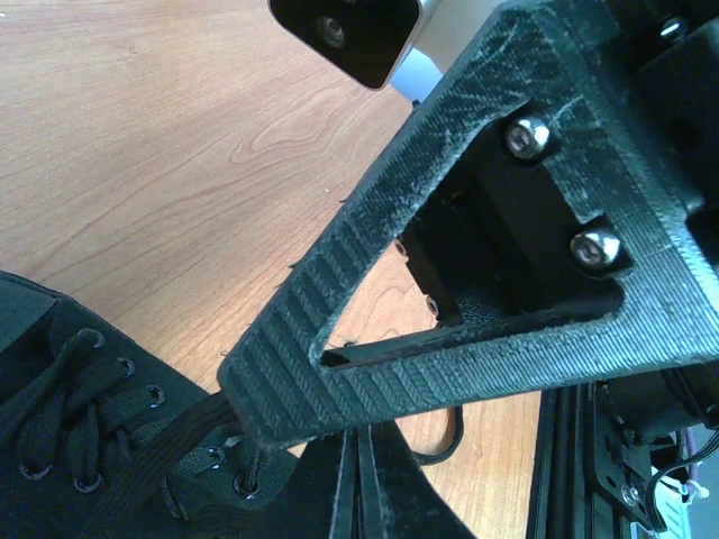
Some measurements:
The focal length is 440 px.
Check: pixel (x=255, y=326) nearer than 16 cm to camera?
yes
